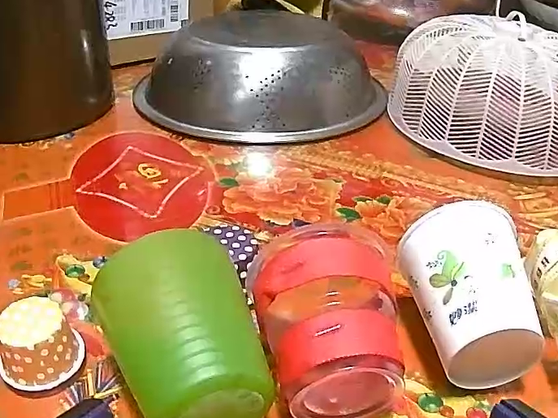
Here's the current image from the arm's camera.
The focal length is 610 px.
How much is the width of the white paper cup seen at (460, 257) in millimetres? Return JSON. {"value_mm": 57}
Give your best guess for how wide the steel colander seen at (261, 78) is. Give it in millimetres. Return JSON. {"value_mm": 223}
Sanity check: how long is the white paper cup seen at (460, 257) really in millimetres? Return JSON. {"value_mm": 99}
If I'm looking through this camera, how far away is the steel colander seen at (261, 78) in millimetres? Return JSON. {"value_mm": 512}
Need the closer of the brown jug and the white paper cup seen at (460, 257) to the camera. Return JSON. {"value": "white paper cup"}
